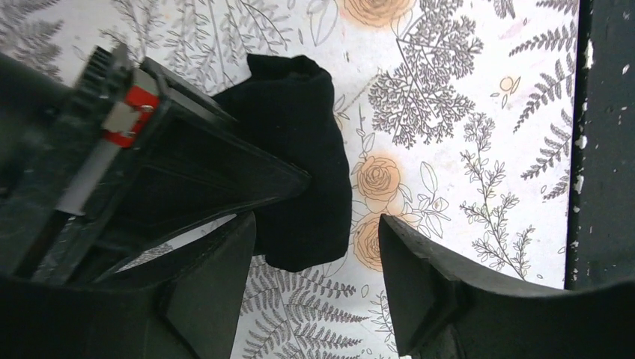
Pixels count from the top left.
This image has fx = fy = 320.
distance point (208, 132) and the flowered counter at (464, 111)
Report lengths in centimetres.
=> Close to 14 cm.
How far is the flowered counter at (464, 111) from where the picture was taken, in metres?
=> It's roughly 0.19 m from the lens.
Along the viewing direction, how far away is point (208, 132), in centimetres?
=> Maybe 12 cm.
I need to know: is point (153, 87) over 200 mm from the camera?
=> no
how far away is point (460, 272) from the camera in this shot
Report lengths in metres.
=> It's 0.08 m away.
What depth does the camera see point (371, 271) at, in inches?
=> 8 in from the camera.
